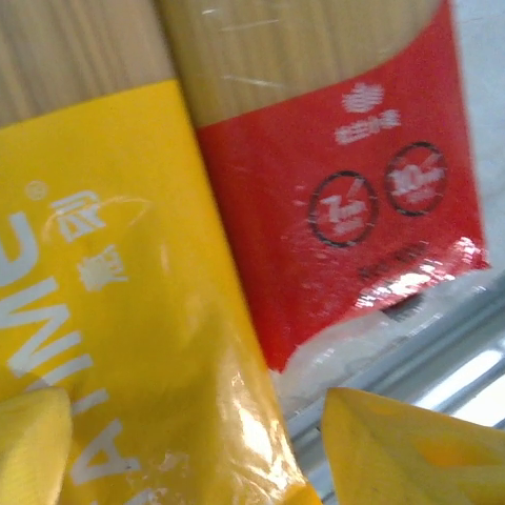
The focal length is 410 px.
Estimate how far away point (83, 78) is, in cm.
8.3
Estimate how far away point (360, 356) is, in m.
0.156
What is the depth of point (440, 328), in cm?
16.6
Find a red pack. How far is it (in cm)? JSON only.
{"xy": [344, 183], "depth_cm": 10.9}
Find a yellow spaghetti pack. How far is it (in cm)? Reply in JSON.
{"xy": [45, 249], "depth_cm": 8.1}
